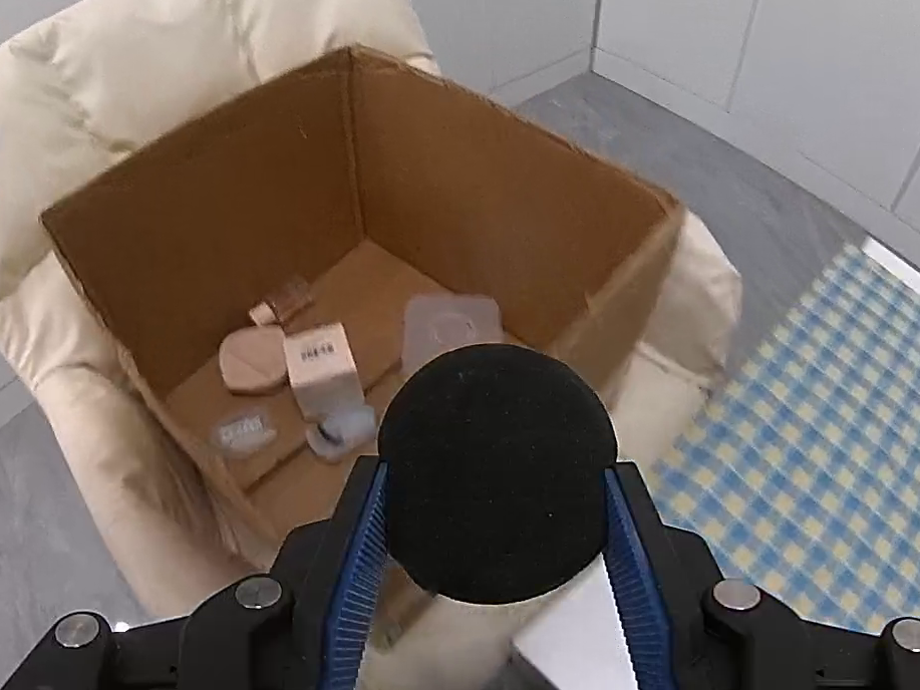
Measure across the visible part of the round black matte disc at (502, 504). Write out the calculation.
Real size ≈ 5.2 cm
Edge pixels: (488, 345), (511, 601)
Size in the image = √((511 - 488)² + (601 - 345)²) = 257 px
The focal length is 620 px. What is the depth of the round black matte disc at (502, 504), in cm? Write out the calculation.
Distance from the camera = focal length · real size / size in the image = 620 · 5.2 / 257 = 12.5 cm
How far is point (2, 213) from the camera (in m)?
0.353
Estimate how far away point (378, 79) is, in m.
0.452
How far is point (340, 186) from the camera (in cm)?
53.7
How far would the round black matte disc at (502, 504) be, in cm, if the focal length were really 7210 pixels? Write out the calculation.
Distance from the camera = focal length · real size / size in the image = 7210 · 5.2 / 257 = 145.9 cm
